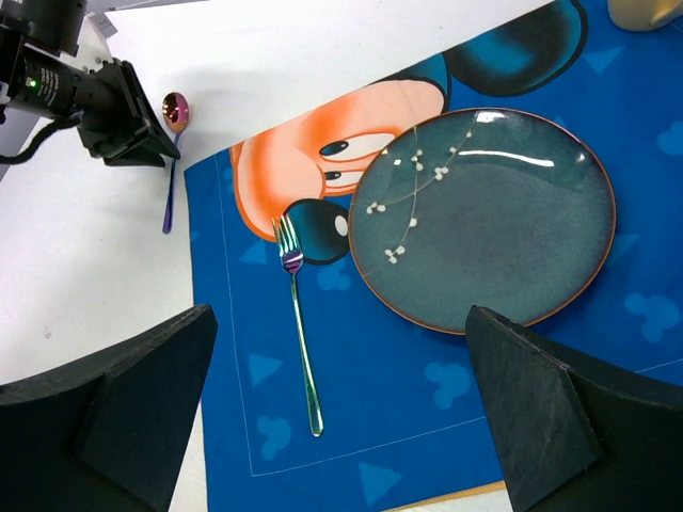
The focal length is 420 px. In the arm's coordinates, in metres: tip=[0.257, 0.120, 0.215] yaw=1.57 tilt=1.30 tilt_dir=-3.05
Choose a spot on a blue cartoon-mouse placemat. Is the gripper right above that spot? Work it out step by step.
Blue cartoon-mouse placemat: at (374, 416)
Going straight down, the gripper lands at: (429, 387)
Gap right in the image ≈ -0.045 m
Gap up in the image ≈ -0.020 m
Image right, in the arm's axes = (cos(yaw), sin(yaw)) = (cos(1.57), sin(1.57)) = (0.001, 1.000)
Image up, in the arm's axes = (-sin(yaw), cos(yaw)) = (-1.000, 0.001)
Move = gap right · image right + gap up · image up = -0.045 · (0.001, 1.000) + (-0.020) · (-1.000, 0.001) = (0.020, -0.045) m
Goal = tip + move = (0.257, 0.120) + (0.020, -0.045) = (0.277, 0.075) m
Distance to move = √(0.020² + (-0.045)²) = 0.049 m
Lined up (within 0.02 m)? 0.049 ≥ 0.02, so no
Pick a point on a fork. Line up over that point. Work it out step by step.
Fork: at (300, 320)
Going straight down, the gripper lands at: (429, 387)
Gap right in the image ≈ -0.113 m
Gap up in the image ≈ 0.065 m
Image right, in the arm's axes = (cos(yaw), sin(yaw)) = (cos(1.57), sin(1.57)) = (0.001, 1.000)
Image up, in the arm's axes = (-sin(yaw), cos(yaw)) = (-1.000, 0.001)
Move = gap right · image right + gap up · image up = -0.113 · (0.001, 1.000) + 0.065 · (-1.000, 0.001) = (-0.065, -0.113) m
Goal = tip + move = (0.257, 0.120) + (-0.065, -0.113) = (0.192, 0.007) m
Distance to move = √((-0.065)² + (-0.113)²) = 0.130 m
Lined up to begin with (within 0.02 m)? 0.130 ≥ 0.02, so no
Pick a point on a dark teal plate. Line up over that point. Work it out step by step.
Dark teal plate: at (486, 213)
Going straight down, the gripper lands at: (429, 387)
Gap right in the image ≈ 0.063 m
Gap up in the image ≈ 0.142 m
Image right, in the arm's axes = (cos(yaw), sin(yaw)) = (cos(1.57), sin(1.57)) = (0.001, 1.000)
Image up, in the arm's axes = (-sin(yaw), cos(yaw)) = (-1.000, 0.001)
Move = gap right · image right + gap up · image up = 0.063 · (0.001, 1.000) + 0.142 · (-1.000, 0.001) = (-0.142, 0.063) m
Goal = tip + move = (0.257, 0.120) + (-0.142, 0.063) = (0.115, 0.183) m
Distance to move = √((-0.142)² + 0.063²) = 0.155 m
Lined up to begin with (within 0.02 m)? 0.155 ≥ 0.02, so no
